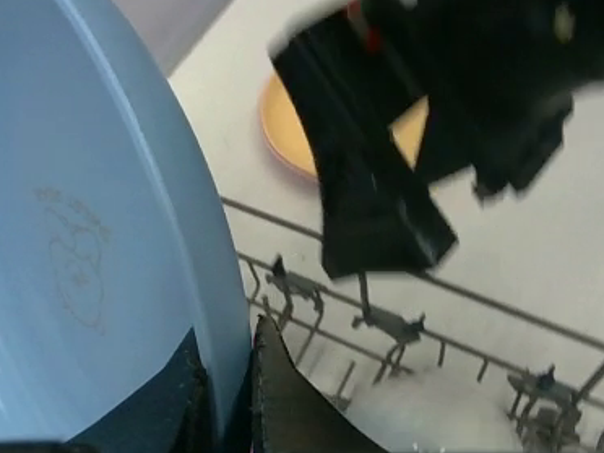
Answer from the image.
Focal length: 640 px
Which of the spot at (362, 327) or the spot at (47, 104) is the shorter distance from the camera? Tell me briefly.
Looks like the spot at (47, 104).
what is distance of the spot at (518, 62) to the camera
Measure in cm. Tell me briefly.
The spot at (518, 62) sits about 21.9 cm away.
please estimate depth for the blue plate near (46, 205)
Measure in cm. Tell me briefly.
The camera is 19.4 cm from the blue plate near (46, 205).
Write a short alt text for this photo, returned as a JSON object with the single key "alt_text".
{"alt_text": "A light blue plate held by a dark gripper near a wire rack, with a second black gripper and a yellow-orange round dish on a pale surface behind."}
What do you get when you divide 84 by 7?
Dividing 84 by 7 gives 12.
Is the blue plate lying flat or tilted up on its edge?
The blue plate is tilted up on its edge.
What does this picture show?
A dark gripper holds a light blue plate beside a wire rack, while another black gripper-like device and a yellow-orange round dish appear in the background.
